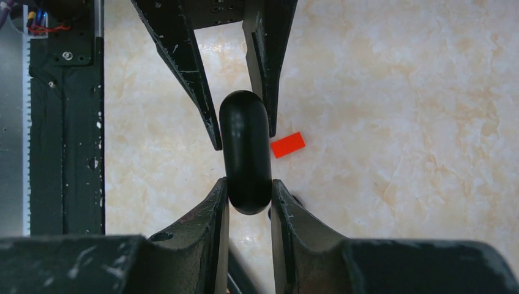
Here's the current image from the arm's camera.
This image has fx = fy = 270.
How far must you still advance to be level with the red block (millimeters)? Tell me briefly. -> 191 millimeters forward.
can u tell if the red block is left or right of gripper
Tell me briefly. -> Right, I think.
